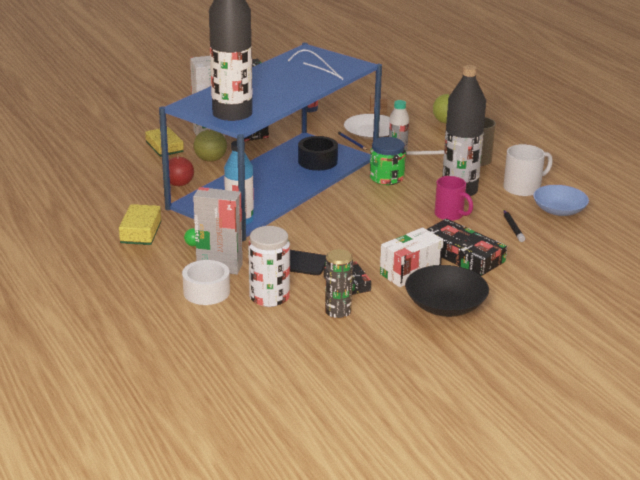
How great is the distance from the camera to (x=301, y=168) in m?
2.819

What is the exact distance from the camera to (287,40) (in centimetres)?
361.3

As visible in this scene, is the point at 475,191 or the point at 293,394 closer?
the point at 293,394

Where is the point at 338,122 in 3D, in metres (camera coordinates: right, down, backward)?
(0.050, -0.316, -3.081)

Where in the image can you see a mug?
(451, 198)

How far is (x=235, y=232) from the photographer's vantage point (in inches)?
92.83

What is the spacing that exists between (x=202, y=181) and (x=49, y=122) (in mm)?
547

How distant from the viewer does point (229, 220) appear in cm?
234.6

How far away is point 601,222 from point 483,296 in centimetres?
48.5

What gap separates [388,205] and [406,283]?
1.351ft

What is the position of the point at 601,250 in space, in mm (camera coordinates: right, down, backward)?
(618, 23, -2517)

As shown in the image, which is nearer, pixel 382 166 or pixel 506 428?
pixel 506 428

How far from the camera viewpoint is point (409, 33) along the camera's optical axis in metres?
3.683

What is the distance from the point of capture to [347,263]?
86.94 inches

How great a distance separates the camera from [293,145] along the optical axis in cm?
293.1

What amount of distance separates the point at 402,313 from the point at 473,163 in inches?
21.43

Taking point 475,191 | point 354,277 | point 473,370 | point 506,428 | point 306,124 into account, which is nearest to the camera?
point 506,428

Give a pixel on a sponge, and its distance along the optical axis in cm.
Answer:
(155, 141), 289.4 cm

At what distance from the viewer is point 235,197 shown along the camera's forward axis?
2332 millimetres
